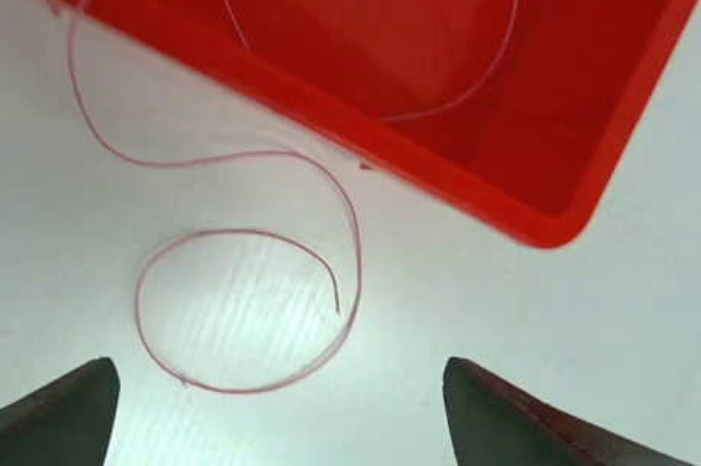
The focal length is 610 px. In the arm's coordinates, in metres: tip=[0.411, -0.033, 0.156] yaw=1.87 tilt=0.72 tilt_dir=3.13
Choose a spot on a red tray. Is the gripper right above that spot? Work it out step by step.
Red tray: pixel (371, 22)
Going straight down, the gripper lands at: (204, 279)
Offset right in the picture: about 0.079 m
Offset up in the picture: about 0.117 m
Picture right, in the arm's axes = (cos(yaw), sin(yaw)) = (cos(1.87), sin(1.87)) = (-0.295, 0.956)
Picture up, in the arm's axes = (-sin(yaw), cos(yaw)) = (-0.956, -0.295)
Move = offset right * picture right + offset up * picture up = 0.079 * (-0.295, 0.956) + 0.117 * (-0.956, -0.295) = (-0.135, 0.041) m
New position = tip + move = (0.411, -0.033) + (-0.135, 0.041) = (0.276, 0.008) m
Distance to move = sqrt((-0.135)^2 + 0.041^2) = 0.141 m
Lined up (within 0.02 m)? 0.141 >= 0.02, so no
